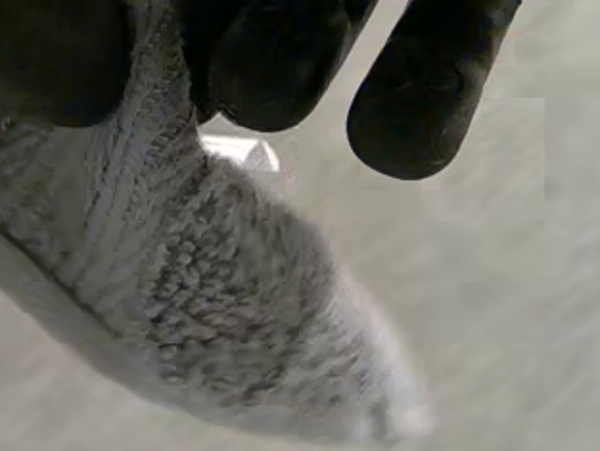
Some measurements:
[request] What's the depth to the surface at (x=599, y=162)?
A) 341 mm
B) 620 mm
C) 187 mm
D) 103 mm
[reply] B
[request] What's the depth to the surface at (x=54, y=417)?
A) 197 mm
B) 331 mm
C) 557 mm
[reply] C
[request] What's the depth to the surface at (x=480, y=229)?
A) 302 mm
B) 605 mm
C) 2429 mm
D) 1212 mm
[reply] B
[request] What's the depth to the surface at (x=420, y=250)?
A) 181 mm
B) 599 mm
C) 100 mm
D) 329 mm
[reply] B
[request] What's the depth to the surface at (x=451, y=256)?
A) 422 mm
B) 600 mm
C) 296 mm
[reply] B
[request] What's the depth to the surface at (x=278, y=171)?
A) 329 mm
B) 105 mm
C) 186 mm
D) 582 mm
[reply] D
